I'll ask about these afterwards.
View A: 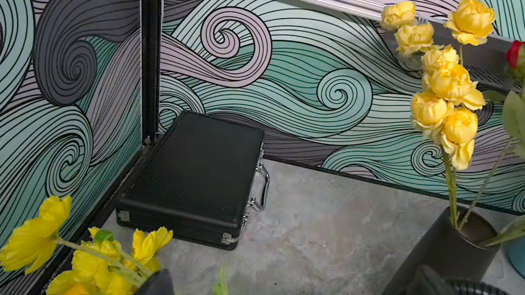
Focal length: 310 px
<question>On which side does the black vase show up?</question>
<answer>right</answer>
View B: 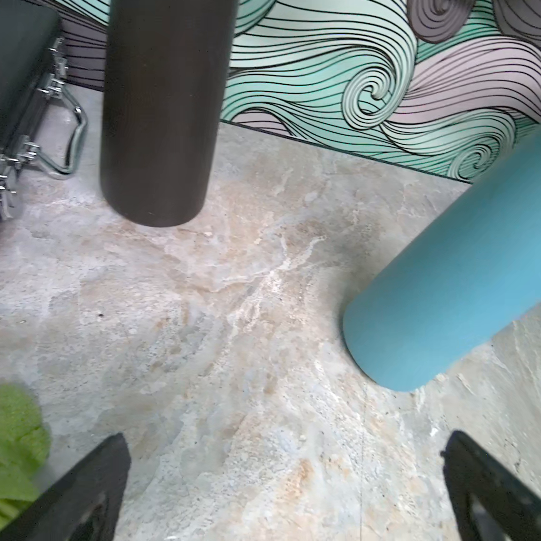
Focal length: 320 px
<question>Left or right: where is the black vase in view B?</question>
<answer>left</answer>
